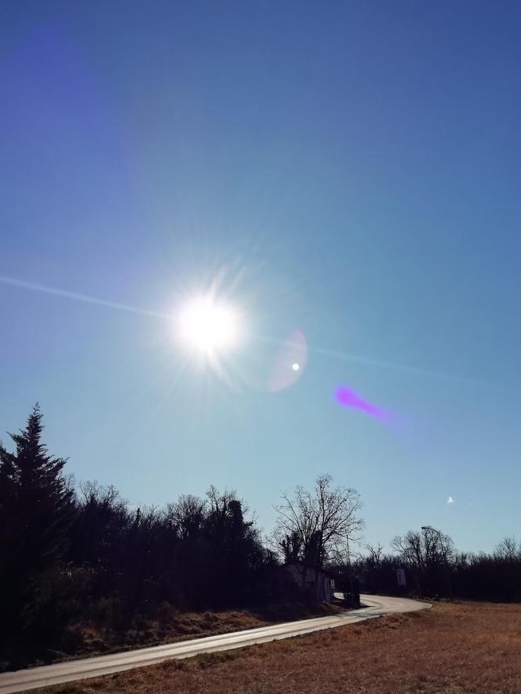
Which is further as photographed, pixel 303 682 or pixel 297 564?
pixel 297 564

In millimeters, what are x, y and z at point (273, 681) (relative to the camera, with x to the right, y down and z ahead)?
(354, 9361, 15797)

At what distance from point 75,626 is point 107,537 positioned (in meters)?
30.2

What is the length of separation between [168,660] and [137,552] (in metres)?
36.4

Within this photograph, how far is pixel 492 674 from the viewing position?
15350mm

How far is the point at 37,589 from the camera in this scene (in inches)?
975

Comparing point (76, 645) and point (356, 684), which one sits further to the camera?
point (76, 645)

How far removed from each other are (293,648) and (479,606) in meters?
48.5

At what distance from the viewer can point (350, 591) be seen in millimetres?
70067

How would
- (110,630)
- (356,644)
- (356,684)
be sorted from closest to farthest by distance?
(356,684) < (356,644) < (110,630)

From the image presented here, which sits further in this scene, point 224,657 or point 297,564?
point 297,564

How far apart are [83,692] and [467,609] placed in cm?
4853

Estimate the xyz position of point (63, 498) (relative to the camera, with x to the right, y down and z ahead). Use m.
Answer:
(-10.02, 7.73, 28.85)

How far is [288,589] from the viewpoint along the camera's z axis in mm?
56171

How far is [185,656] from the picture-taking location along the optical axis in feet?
73.0

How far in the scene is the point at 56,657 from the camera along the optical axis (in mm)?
23088

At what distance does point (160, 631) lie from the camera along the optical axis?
32472 mm

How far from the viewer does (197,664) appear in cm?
1928

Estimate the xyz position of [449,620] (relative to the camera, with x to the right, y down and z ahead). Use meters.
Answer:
(12.58, 18.32, 37.82)

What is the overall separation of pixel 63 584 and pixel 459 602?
192 ft

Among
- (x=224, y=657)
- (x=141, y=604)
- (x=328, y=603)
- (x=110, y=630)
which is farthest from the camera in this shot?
(x=328, y=603)

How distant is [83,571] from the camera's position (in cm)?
3546

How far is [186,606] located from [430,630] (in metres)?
23.0
